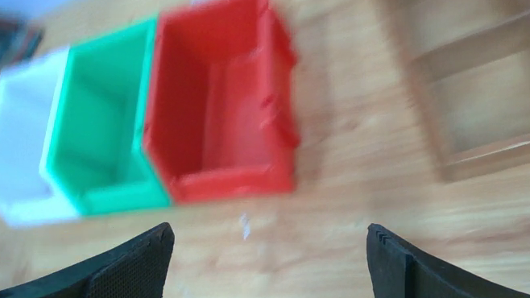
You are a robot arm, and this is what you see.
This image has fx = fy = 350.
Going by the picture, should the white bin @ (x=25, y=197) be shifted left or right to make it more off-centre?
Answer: left
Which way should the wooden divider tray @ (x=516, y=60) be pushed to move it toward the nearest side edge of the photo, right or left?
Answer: right
